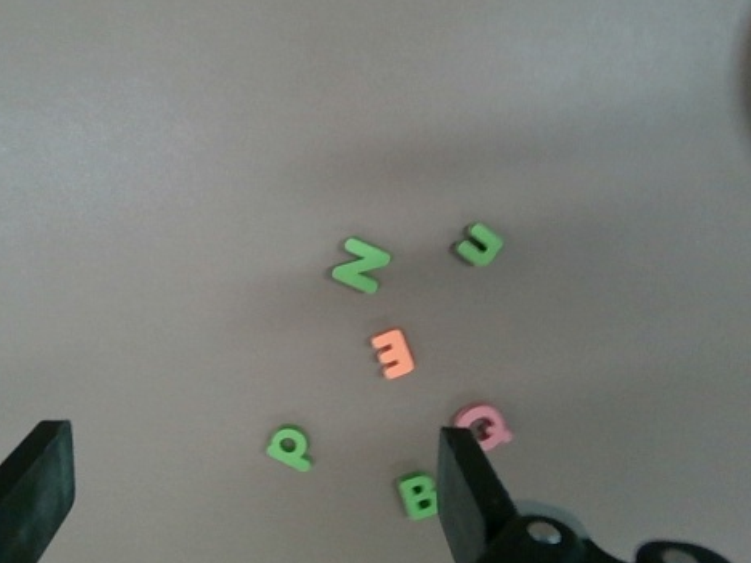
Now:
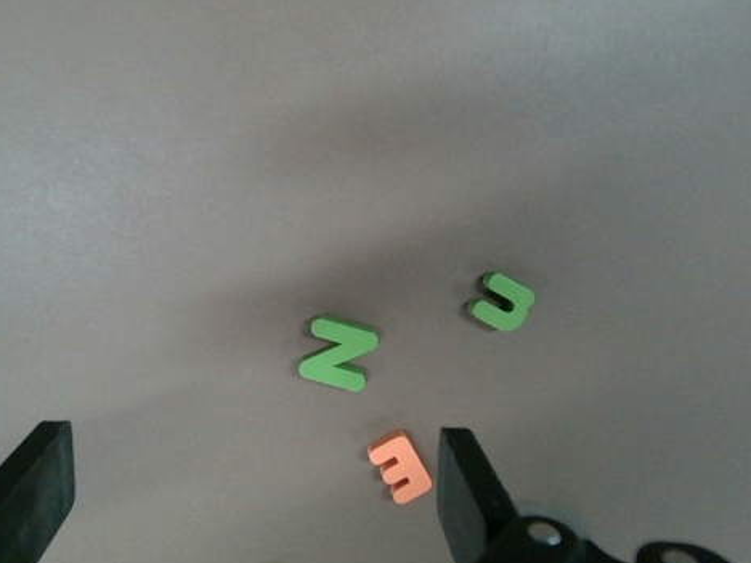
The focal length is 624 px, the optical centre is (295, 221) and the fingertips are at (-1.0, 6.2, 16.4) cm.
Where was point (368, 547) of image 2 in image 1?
[362, 408]
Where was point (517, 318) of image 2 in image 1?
[488, 257]
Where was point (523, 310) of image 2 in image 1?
[494, 251]
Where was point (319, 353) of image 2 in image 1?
[348, 263]
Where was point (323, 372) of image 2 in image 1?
[349, 277]
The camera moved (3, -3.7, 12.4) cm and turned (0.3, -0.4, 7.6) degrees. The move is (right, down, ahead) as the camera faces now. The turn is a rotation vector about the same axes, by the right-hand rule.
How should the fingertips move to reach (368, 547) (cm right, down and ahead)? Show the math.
In image 1: (362, 408)
Lens distortion: small
Without the rotation = (362, 408) rotated by (-0.3, 0.4, -7.6) degrees = (391, 401)
Disparity in y = 401 − 547 = -146 px
Pixels from centre = 401 − 221 = 180 px
Depth = (focal length × move down − pixels from centre × move ahead) ÷ disparity = (624 × (-3.7) − 180 × 12.4) ÷ (-146) = (-2308.8 − 2232) ÷ (-146) = -4540.8 ÷ (-146) = 31.1 cm
Right of the camera ≈ 3.7 cm
Down from the camera ≈ 16.4 cm
Offset = (right, down, depth) − fingertips = (3.7, 16.4, 31.1) − (-1.0, 6.2, 16.4) = (4.7, 10.2, 14.7) cm
Between the fingers? no
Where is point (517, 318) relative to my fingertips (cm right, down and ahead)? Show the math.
In image 1: (488, 257)
Lens distortion: small
Without the rotation = (488, 257) rotated by (-0.3, 0.4, -7.6) degrees = (496, 234)
Disparity in y = 234 − 318 = -84 px
Pixels from centre = 234 − 221 = 13 px
Depth = (focal length × move down − pixels from centre × move ahead) ÷ disparity = (624 × (-3.7) − 13 × 12.4) ÷ (-84) = (-2308.8 − 161.2) ÷ (-84) = -2470 ÷ (-84) = 29.4 cm
Right of the camera = (x − centre x) × depth ÷ focal length = (517 − 295) × 29.4 ÷ 624 = 10.5 cm
Down from the camera = (y − centre y) × depth ÷ focal length = (318 − 221) × 29.4 ÷ 624 = 4.6 cm
Offset = (right, down, depth) − fingertips = (10.5, 4.6, 29.4) − (-1.0, 6.2, 16.4) = (11.5, -1.6, 13.0) cm
Between the fingers? no
